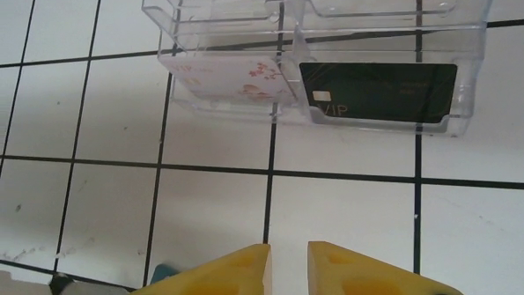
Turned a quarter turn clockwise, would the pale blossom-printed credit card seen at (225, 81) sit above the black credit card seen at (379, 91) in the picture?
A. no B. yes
B. yes
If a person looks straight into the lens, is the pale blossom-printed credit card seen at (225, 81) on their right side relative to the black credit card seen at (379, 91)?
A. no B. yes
B. yes
